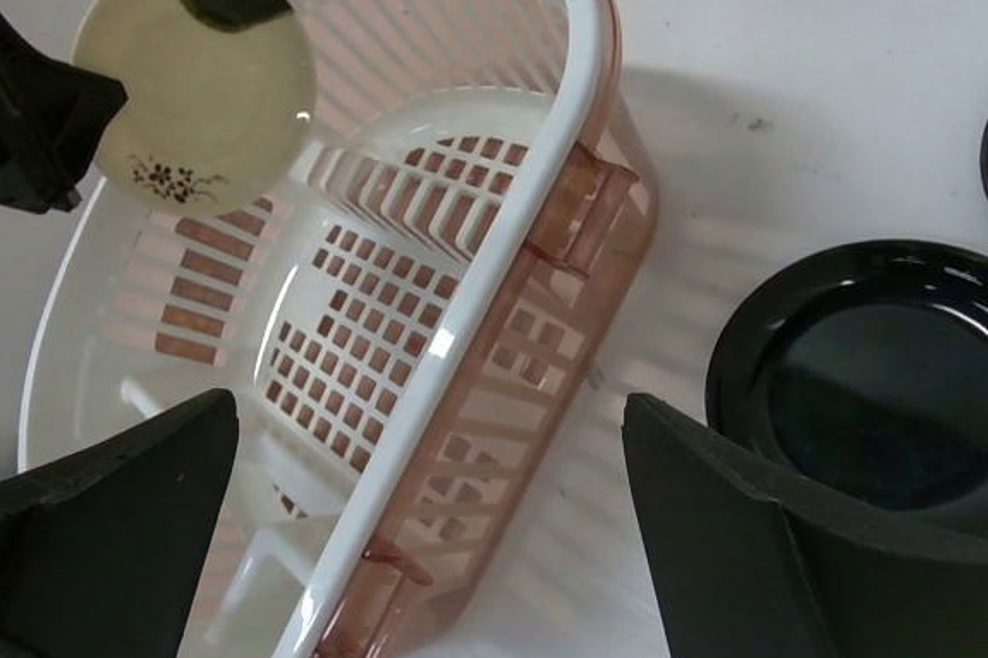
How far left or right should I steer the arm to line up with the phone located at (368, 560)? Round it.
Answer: I can't see the phone here.
Sideways adjustment for the glossy black plate located at (868, 411)? Round it.
Answer: Right: 20 centimetres.
